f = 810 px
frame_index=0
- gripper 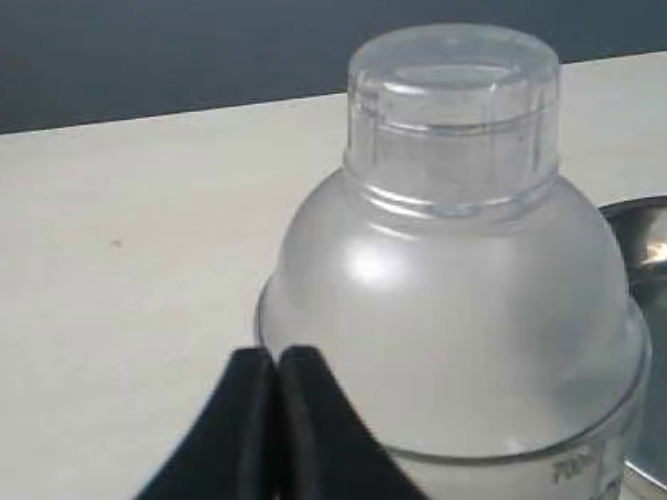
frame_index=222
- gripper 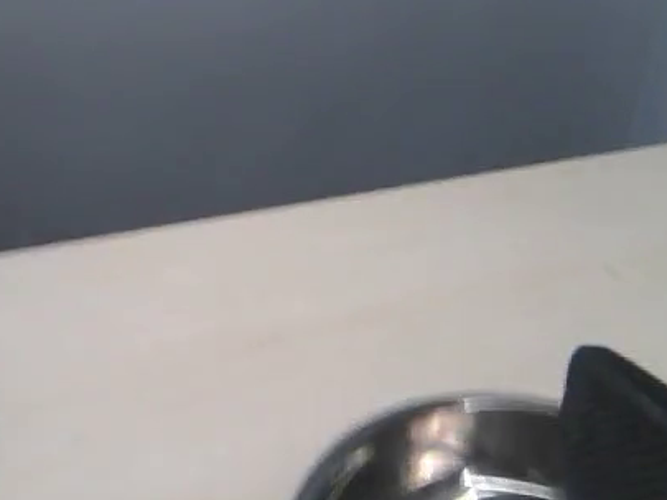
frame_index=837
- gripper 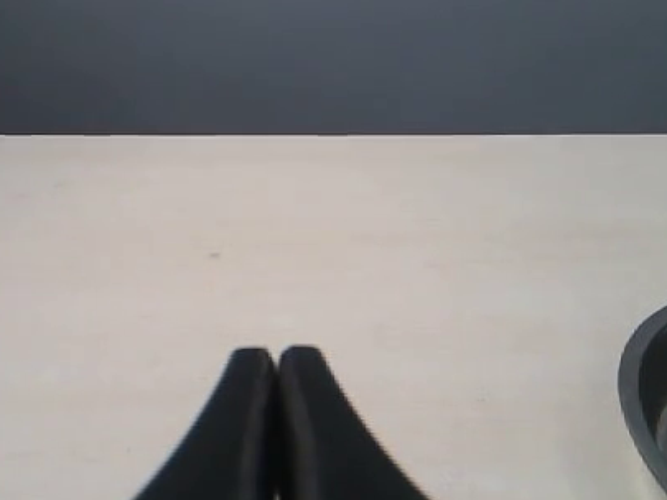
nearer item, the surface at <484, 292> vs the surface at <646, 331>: surface at <646, 331>
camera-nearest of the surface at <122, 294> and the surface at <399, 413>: surface at <399, 413>
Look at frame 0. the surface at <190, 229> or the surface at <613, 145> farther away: surface at <613, 145>
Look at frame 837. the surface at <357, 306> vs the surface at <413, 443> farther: surface at <357, 306>
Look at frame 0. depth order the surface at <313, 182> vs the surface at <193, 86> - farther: surface at <193, 86>
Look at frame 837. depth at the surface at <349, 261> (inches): 20.7
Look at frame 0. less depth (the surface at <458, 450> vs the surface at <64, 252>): surface at <458, 450>
